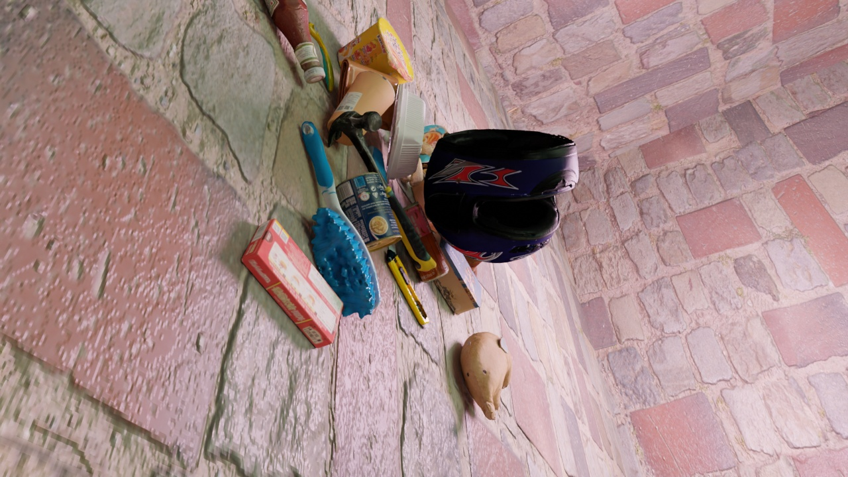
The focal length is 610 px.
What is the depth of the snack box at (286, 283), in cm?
73.2
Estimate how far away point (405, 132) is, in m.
1.154
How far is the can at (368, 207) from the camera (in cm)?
94.8
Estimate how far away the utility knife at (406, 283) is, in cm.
106.3
